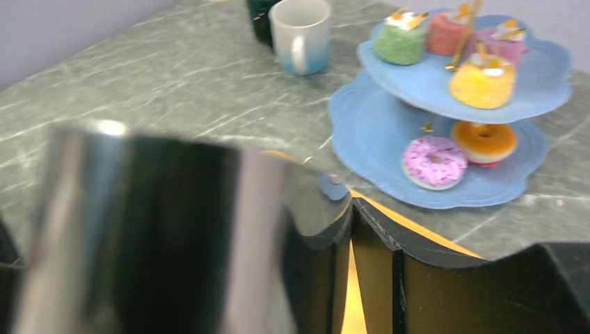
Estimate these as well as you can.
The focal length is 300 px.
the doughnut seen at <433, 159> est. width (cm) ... 6.6
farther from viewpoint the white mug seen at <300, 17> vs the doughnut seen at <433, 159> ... white mug
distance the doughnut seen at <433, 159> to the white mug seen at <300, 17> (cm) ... 30.8
